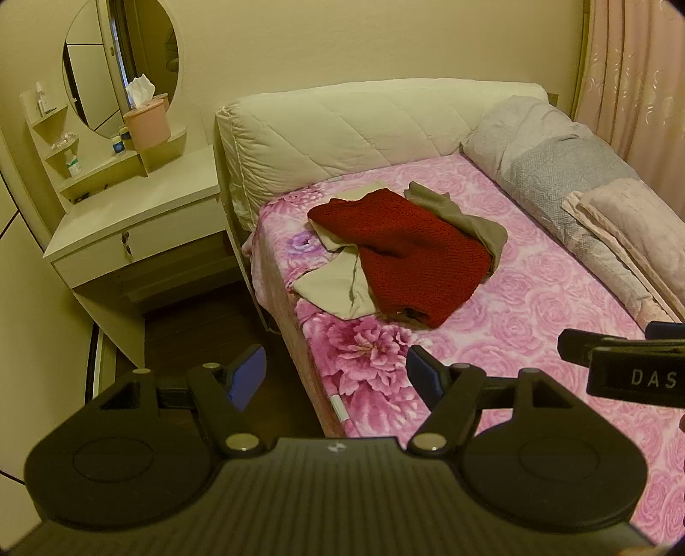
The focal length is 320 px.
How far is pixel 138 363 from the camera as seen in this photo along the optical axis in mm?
1183

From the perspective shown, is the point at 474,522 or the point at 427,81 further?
the point at 427,81

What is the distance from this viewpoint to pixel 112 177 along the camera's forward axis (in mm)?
900

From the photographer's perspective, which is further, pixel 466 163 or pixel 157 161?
pixel 466 163

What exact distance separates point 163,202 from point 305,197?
45.0 centimetres

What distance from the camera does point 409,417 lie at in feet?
1.683

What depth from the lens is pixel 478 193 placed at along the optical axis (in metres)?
1.010

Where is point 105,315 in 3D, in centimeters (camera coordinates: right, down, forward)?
(-85.9, 13.5, 101.0)

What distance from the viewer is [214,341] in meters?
1.328

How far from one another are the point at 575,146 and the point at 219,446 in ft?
4.448

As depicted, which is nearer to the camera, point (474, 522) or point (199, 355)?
point (474, 522)

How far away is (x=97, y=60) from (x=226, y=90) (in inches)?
53.60

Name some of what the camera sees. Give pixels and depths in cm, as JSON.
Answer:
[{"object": "cream dresser", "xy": [141, 223], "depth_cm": 80.6}]

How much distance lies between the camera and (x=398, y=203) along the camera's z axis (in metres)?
0.819

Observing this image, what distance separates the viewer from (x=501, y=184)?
1.022 metres

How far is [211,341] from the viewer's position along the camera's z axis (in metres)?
1.328

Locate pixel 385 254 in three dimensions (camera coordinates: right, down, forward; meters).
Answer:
(0.126, -0.059, 0.749)
